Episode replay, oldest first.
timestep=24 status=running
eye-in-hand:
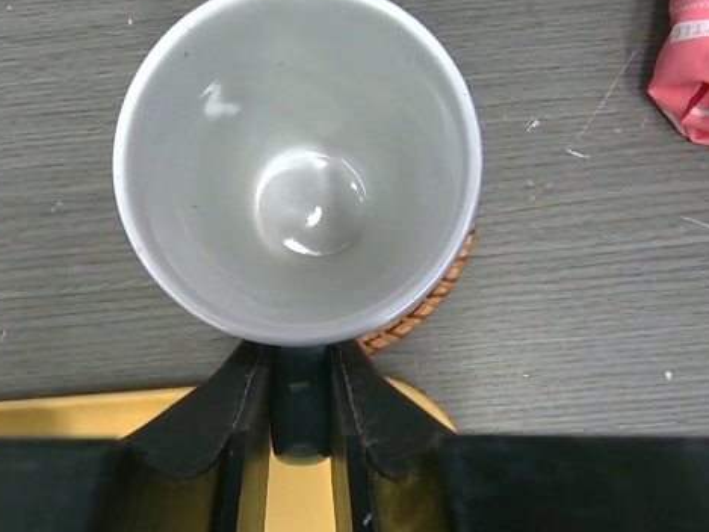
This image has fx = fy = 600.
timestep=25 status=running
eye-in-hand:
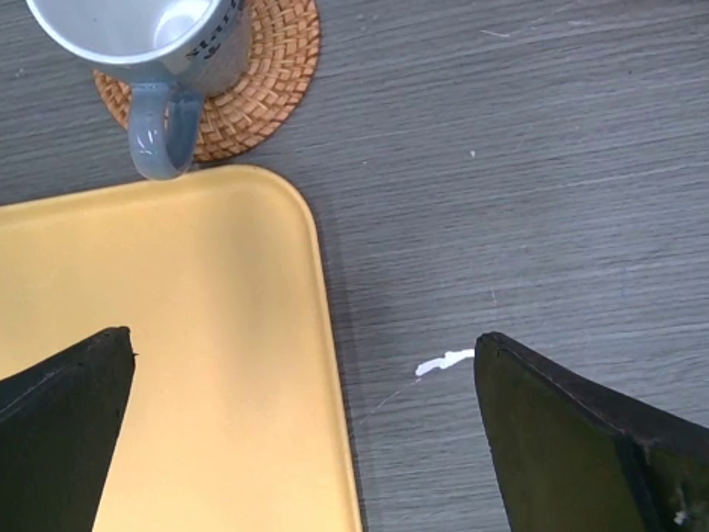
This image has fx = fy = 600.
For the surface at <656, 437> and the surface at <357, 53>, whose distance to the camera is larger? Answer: the surface at <357, 53>
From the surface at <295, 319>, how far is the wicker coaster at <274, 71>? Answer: about 4.4 in
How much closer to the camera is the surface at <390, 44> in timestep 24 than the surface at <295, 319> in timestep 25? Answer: 5.8 in
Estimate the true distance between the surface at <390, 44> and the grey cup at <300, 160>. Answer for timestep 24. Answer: about 1.7 in
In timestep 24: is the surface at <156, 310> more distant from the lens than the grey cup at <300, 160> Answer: yes
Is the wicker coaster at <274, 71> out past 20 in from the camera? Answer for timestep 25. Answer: no
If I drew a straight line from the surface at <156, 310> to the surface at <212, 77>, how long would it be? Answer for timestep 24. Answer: about 4.0 in
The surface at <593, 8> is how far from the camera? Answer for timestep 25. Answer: about 10.4 in
